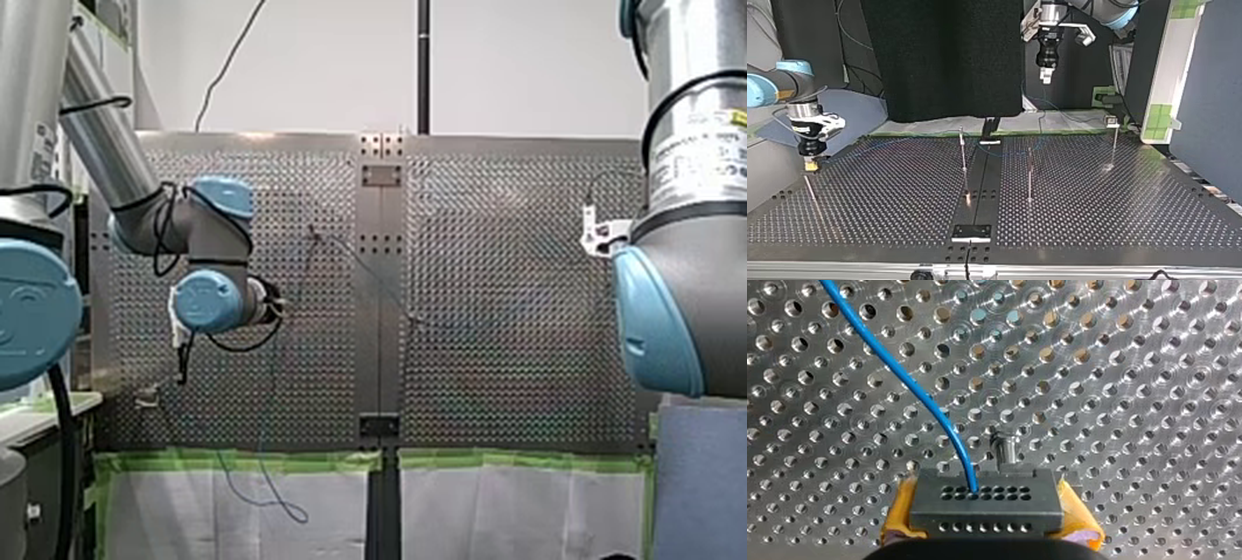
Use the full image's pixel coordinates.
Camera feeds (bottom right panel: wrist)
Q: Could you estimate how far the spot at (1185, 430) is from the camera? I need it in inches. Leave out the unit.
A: 10.6
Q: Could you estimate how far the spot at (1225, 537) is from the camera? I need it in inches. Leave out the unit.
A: 12.4
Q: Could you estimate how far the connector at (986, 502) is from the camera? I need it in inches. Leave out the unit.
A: 4.9
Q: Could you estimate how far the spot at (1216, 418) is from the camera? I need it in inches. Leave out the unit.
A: 10.5
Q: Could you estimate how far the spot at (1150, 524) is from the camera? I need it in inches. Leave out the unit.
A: 12.0
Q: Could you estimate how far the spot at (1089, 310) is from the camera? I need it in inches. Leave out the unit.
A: 9.1
